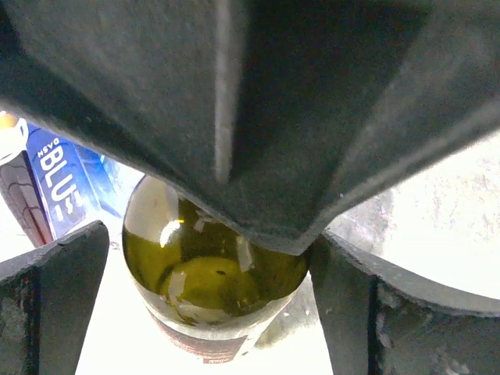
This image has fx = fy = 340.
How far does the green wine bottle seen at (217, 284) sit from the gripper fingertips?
Looks like 47 mm.
